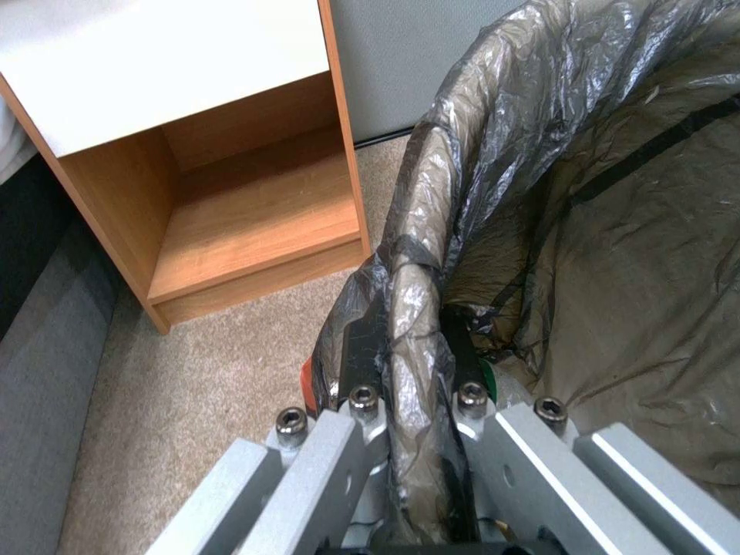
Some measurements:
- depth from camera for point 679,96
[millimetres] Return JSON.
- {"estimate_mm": 158}
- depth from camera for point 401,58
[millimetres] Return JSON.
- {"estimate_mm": 836}
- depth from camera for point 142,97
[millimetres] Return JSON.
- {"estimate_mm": 487}
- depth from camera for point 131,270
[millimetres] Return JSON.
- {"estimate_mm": 615}
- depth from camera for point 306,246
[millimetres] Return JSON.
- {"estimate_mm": 653}
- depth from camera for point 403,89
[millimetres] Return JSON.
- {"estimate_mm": 876}
